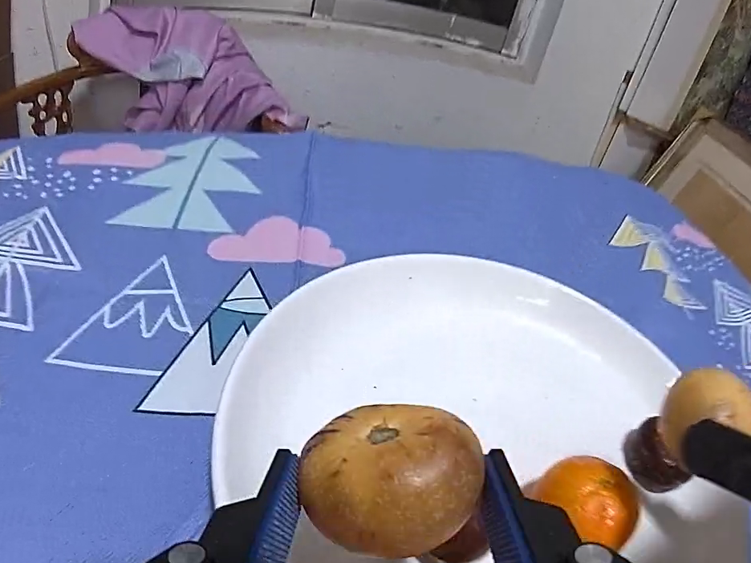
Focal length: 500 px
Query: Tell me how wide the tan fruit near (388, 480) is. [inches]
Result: ~1.7 in
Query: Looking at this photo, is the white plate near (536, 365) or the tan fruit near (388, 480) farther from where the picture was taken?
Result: The white plate
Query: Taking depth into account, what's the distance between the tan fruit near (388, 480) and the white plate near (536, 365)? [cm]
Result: ~19.1 cm
